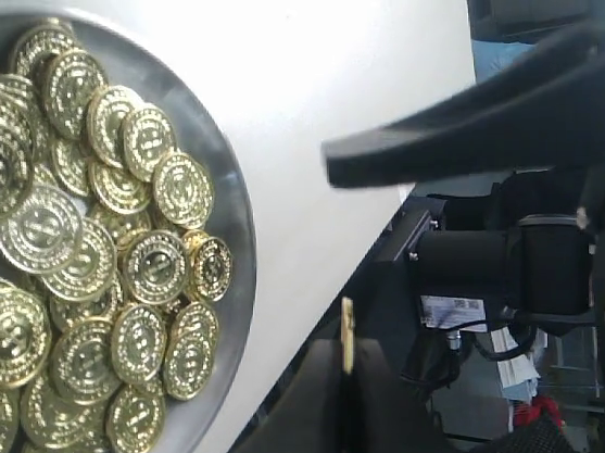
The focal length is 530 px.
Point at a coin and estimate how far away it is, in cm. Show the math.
Pixel: (146, 129)
Edges: (122, 123), (164, 155)
Span in pixels = √((164 − 122)² + (155 − 123)²) = 53 px
Actual span ≈ 2.5 cm
Distance from the camera = focal length × actual span ÷ span in pixels = 530 × 2.5 ÷ 53 = 25.0 cm
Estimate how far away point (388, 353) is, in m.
0.481
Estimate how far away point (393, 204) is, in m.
0.542
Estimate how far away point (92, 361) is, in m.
0.222
